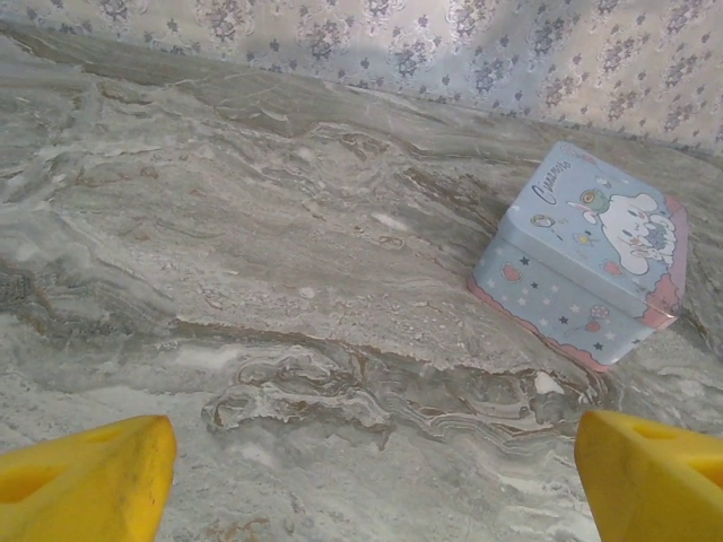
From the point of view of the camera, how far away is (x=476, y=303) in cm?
33.9

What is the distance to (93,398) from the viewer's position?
0.22 metres

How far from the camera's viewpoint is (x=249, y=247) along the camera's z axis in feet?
1.04

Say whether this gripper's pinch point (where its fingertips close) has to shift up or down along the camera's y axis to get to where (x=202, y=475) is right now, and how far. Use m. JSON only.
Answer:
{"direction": "down", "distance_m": 0.064}

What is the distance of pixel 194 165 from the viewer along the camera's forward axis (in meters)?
0.36

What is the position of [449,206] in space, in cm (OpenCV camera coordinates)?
(8.4, -6.1, 41.6)

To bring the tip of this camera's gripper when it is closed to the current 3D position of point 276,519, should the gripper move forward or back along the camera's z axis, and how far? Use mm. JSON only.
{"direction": "forward", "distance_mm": 115}

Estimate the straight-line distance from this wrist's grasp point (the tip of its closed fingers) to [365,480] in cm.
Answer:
15.6

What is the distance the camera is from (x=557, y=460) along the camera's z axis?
26.8 cm

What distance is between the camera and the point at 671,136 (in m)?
0.71

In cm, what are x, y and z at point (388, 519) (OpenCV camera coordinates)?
(1.4, 12.5, 22.0)

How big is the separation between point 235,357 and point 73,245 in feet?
0.42

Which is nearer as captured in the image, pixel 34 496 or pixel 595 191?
pixel 34 496

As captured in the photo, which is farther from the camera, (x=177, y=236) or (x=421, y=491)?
(x=177, y=236)

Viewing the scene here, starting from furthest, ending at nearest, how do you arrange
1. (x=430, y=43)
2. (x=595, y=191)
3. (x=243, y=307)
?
(x=430, y=43) → (x=595, y=191) → (x=243, y=307)

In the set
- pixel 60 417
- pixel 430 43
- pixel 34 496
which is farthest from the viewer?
pixel 430 43

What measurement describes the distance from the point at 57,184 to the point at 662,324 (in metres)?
0.42

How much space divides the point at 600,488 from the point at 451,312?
0.799 feet

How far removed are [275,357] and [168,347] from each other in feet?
0.20

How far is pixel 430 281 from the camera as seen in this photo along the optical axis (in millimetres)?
342

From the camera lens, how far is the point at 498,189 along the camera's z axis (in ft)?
1.50

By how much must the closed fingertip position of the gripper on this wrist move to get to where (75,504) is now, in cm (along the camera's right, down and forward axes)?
(-4.4, 0.0, -2.8)

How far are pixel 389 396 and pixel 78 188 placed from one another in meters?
0.26

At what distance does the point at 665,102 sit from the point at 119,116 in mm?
741

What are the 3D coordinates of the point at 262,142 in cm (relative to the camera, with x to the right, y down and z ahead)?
(-8.8, -11.7, 40.4)

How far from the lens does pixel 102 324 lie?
0.817ft

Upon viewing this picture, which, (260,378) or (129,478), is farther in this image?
(260,378)
